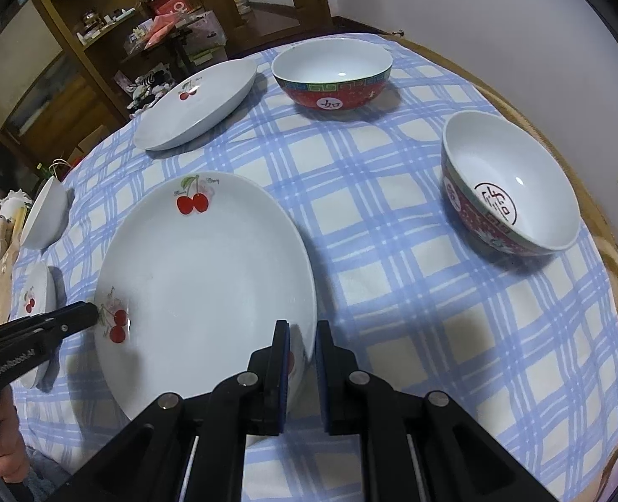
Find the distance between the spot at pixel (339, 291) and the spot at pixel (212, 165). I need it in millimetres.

approximately 153 millimetres

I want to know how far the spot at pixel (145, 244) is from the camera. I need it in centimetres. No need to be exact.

approximately 18 centimetres

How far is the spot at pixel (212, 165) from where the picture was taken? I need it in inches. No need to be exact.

approximately 8 inches

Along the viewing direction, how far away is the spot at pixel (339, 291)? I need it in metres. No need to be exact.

approximately 0.15 metres

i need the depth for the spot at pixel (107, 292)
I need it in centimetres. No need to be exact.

approximately 16 centimetres

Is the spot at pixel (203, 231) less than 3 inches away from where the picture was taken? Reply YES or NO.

NO

